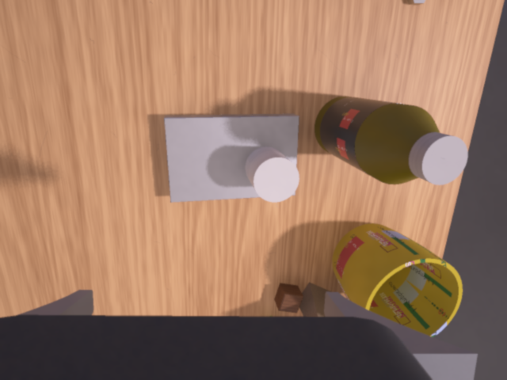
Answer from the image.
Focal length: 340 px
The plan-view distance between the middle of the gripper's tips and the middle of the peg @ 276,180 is 0.063 m.
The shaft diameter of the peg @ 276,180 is 0.038 m.
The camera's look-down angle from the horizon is 68 degrees.
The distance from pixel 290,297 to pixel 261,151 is 0.167 m.
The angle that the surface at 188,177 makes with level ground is 0 degrees.
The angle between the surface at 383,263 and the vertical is 1 degree.
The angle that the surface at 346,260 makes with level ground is 84 degrees.
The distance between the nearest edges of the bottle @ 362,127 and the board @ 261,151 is 0.022 m.
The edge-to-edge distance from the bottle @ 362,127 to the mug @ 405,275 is 0.079 m.
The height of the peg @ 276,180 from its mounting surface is 0.042 m.
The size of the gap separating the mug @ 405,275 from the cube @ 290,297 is 0.041 m.
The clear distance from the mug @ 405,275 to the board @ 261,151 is 0.084 m.
